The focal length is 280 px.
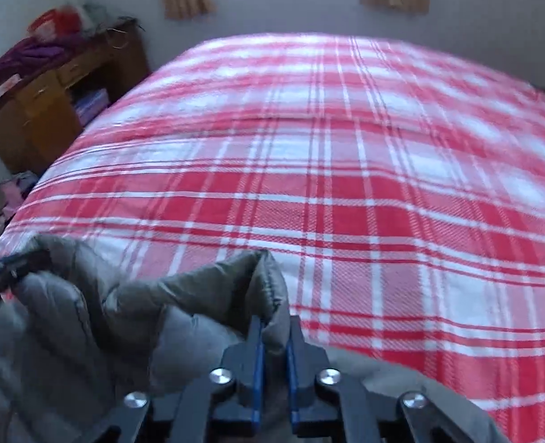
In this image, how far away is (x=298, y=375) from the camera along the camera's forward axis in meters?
0.08

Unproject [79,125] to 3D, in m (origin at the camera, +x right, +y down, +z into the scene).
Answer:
(-1.115, -0.599, 1.259)

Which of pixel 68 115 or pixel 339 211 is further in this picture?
pixel 68 115

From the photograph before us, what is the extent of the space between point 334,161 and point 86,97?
1.80 m

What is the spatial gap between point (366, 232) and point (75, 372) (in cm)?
25.8

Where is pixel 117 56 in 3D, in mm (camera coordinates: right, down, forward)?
(-1034, -1165, 1421)

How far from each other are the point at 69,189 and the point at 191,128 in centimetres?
21.2

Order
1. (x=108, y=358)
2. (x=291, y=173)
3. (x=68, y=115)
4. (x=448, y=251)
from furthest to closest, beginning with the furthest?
(x=68, y=115) → (x=291, y=173) → (x=448, y=251) → (x=108, y=358)

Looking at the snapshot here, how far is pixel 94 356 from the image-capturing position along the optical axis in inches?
5.51

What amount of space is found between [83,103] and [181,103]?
1.41 metres

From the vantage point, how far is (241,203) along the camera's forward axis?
10.70 inches

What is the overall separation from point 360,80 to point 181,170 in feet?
1.28

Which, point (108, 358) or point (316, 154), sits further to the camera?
point (316, 154)

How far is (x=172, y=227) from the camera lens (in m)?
0.26

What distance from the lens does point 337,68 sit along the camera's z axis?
0.54 metres

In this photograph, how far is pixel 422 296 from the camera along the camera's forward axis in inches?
7.31

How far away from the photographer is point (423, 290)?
189 millimetres

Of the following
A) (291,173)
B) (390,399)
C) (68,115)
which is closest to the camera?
(390,399)

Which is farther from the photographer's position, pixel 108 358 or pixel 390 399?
pixel 108 358

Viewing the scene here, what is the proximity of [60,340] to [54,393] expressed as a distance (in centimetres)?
4.8

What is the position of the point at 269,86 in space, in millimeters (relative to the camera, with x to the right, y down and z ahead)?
(-6, -253, 474)

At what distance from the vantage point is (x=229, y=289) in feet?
0.45

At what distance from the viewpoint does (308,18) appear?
1393 millimetres
